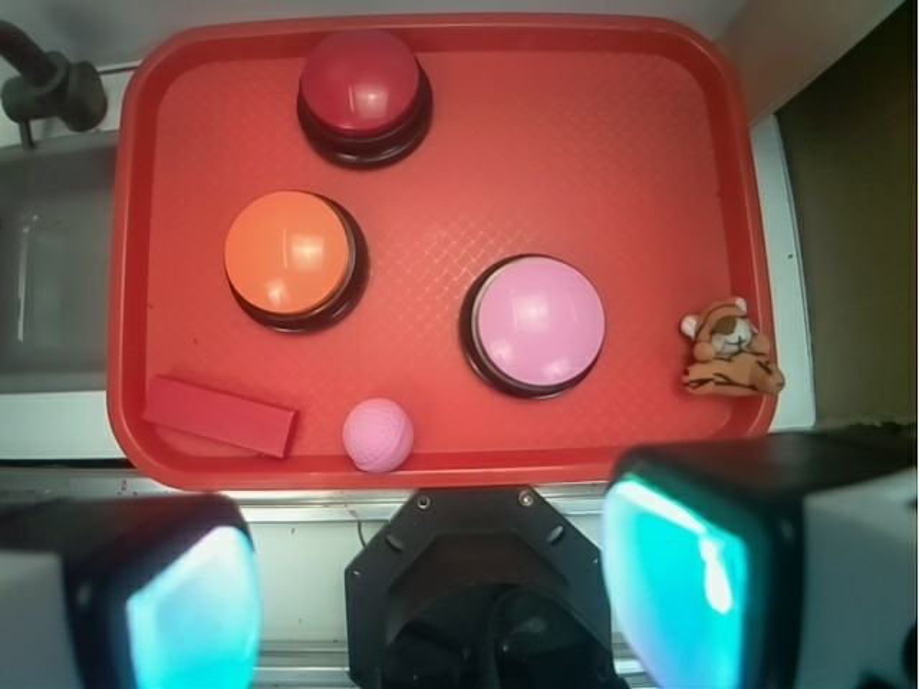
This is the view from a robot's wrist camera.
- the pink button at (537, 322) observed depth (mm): 258
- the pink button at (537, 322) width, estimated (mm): 74
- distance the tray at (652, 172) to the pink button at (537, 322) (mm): 142
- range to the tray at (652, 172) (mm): 305
